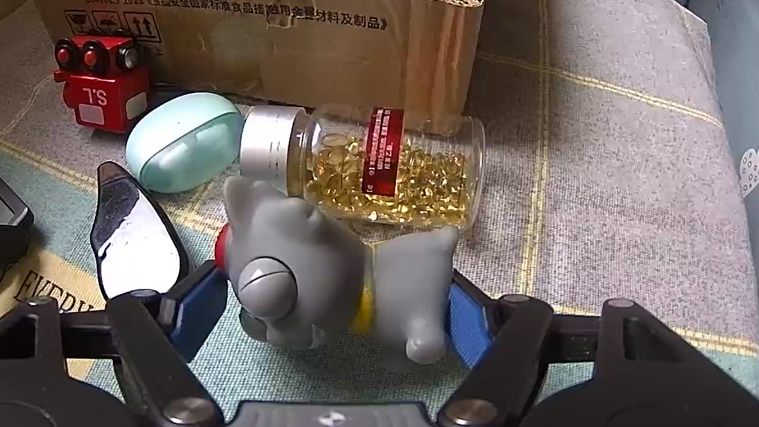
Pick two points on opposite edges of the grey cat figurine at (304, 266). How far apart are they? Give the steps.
Actual span ≈ 6.5 cm
Endpoints: (217, 255), (449, 286)
Span in pixels = √((449 − 217)² + (286 − 255)²) = 234 px
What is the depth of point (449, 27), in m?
0.179
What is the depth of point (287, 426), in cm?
5.3
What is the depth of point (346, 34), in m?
0.198
